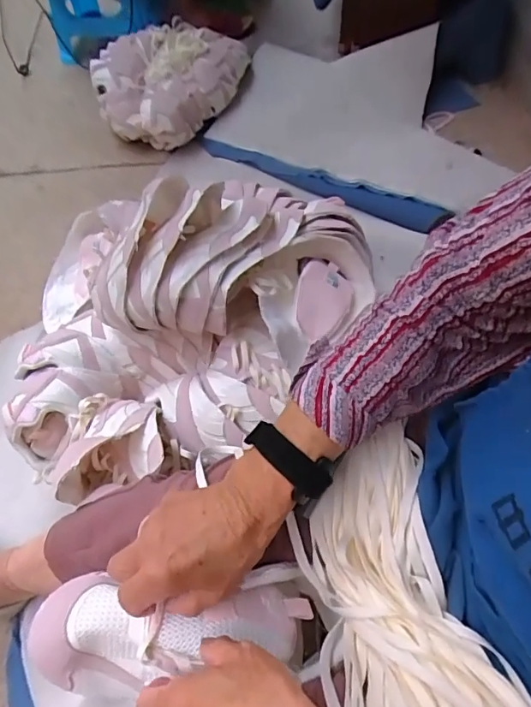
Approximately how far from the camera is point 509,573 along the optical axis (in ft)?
0.93

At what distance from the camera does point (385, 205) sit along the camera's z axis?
107.4 cm

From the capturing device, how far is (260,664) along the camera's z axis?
0.28m

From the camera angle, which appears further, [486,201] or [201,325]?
[201,325]

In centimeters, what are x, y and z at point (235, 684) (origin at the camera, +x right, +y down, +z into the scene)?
(-1.6, 18.4, 26.5)

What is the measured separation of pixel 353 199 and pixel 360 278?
1.472ft

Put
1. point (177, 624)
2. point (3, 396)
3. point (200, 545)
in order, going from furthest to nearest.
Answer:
point (3, 396), point (177, 624), point (200, 545)

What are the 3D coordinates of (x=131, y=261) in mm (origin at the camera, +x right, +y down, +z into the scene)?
(-174, -119, 618)

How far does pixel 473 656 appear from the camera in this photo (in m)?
0.32

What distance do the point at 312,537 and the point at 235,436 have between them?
0.27m

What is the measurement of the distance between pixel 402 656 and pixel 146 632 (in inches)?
7.30

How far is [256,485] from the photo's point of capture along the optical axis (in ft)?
1.07

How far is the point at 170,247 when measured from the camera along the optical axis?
62.1 centimetres

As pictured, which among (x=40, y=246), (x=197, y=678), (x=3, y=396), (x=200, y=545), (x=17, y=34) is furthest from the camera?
(x=17, y=34)

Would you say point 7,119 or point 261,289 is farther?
point 7,119

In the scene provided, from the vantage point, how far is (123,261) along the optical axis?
62.3 cm

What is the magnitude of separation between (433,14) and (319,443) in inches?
53.92

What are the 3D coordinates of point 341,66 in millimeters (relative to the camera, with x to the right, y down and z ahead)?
(220, -835, 1387)

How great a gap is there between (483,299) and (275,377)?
420 millimetres

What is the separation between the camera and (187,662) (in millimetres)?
342

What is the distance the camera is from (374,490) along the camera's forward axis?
38.6 cm

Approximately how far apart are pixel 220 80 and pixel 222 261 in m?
0.87
